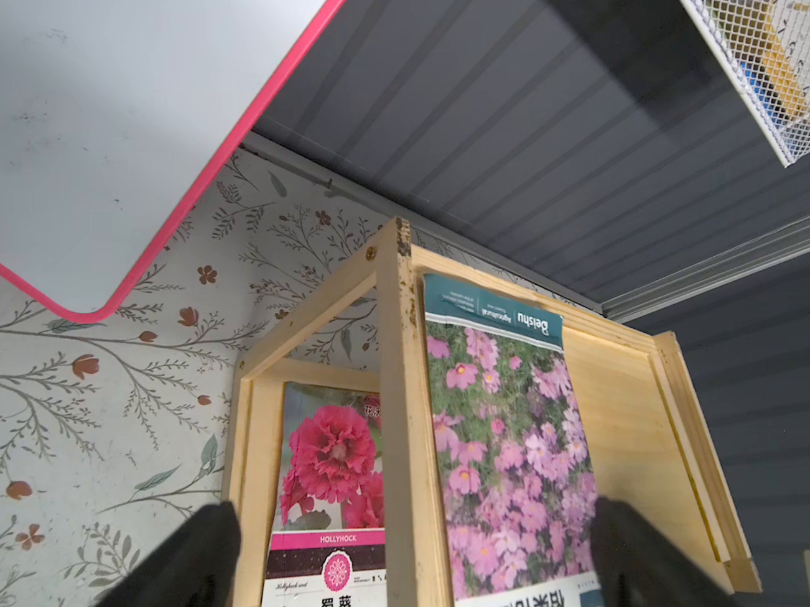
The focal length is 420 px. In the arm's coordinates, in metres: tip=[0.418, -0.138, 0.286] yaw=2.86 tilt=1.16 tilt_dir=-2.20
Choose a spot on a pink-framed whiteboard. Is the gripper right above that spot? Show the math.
Pink-framed whiteboard: pixel (51, 64)
Going straight down, the gripper lands at: (159, 557)
Offset right in the picture ≈ -0.133 m
Offset up in the picture ≈ 0.185 m
Picture right, in the arm's axes = (cos(yaw), sin(yaw)) = (cos(2.86), sin(2.86)) = (-0.961, 0.278)
Picture up, in the arm's axes = (-sin(yaw), cos(yaw)) = (-0.278, -0.961)
Move = offset right · picture right + offset up · picture up = -0.133 · (-0.961, 0.278) + 0.185 · (-0.278, -0.961) = (0.076, -0.215) m
Target = tip + move = (0.418, -0.138) + (0.076, -0.215) = (0.494, -0.353) m
Length of the move = √(0.076² + (-0.215)²) = 0.228 m
Lined up (within 0.02 m)? 0.228 ≥ 0.02, so no
